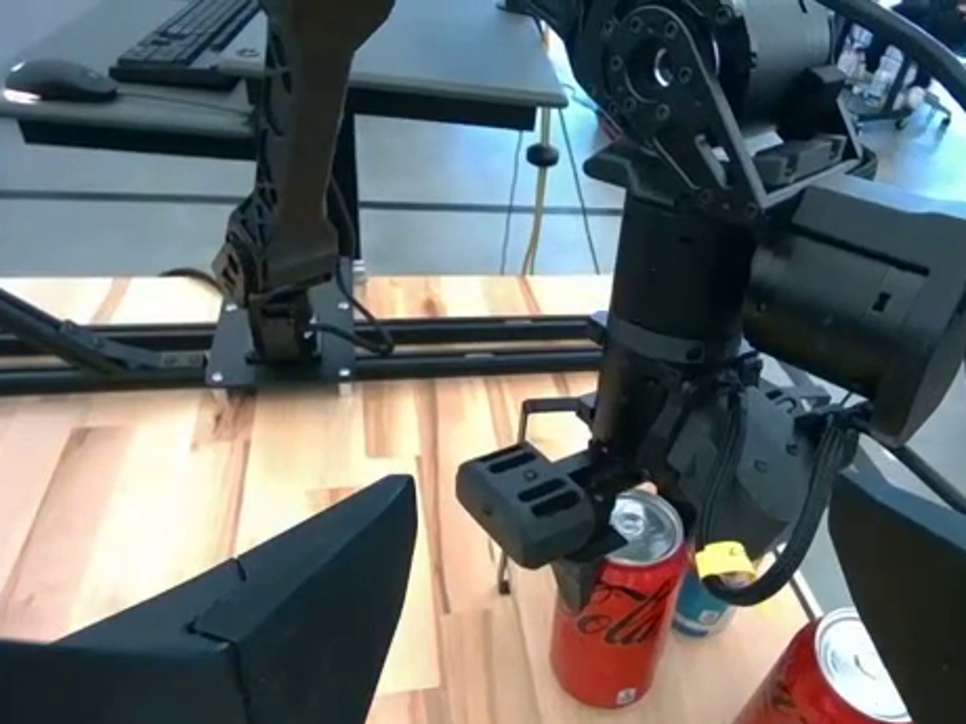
On which side of the red can located at (822, 710) do the gripper's jaws appear in the photo, left or right?
Left
How does the blue can located at (691, 628) compare with the red can located at (822, 710) in distance from the camera? Answer farther or closer.
Farther
which way do i move the gripper sideways to line up with the blue can located at (691, 628)?
Right
